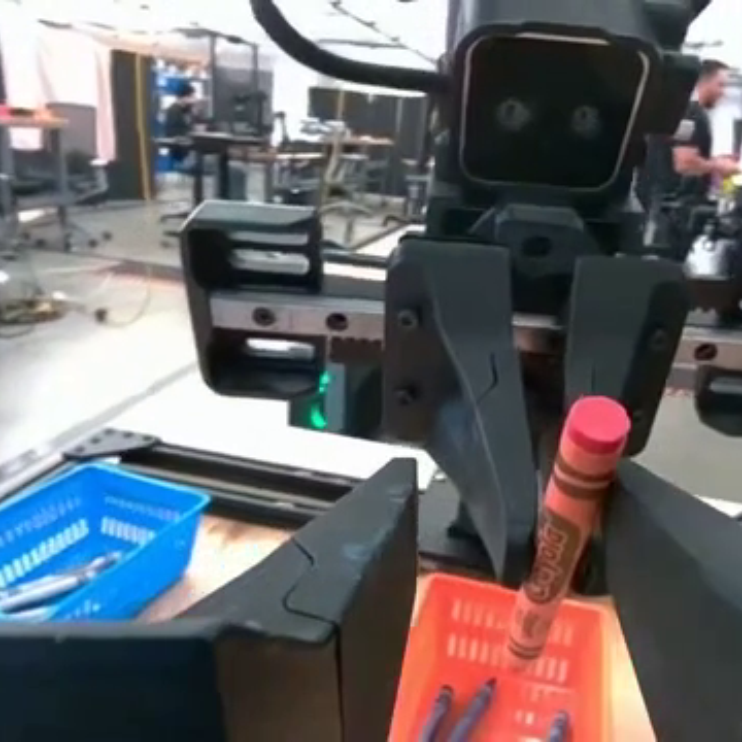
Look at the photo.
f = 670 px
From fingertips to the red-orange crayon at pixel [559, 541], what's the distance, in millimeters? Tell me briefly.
Measured from the fingertips, the red-orange crayon at pixel [559, 541] is 10 mm away.
